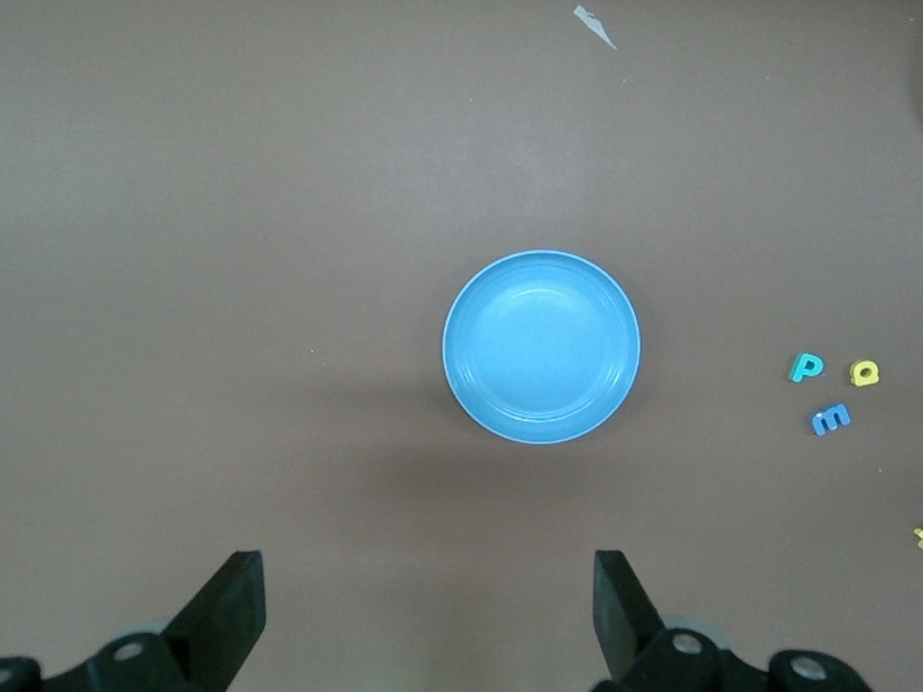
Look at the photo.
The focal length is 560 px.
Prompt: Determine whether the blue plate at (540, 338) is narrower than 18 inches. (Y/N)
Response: Y

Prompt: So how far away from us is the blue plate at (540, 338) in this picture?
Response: Its depth is about 57.7 centimetres.

